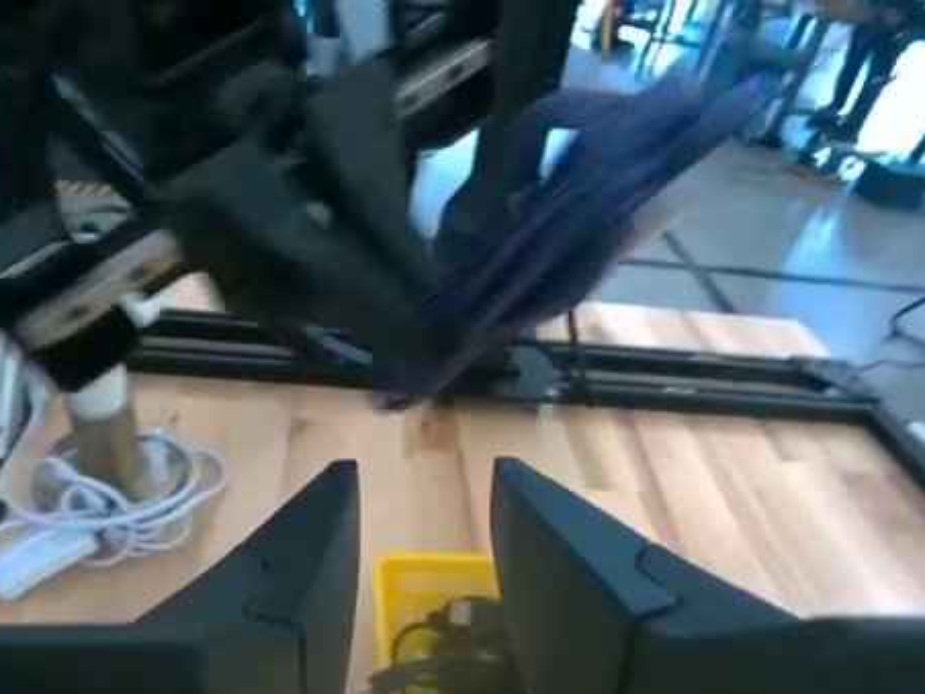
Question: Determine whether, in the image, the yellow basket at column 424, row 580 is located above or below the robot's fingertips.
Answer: below

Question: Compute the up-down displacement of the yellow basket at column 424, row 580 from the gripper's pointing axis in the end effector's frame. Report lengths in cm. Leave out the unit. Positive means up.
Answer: -18.6

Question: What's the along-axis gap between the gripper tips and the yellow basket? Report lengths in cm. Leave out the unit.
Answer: 21.4

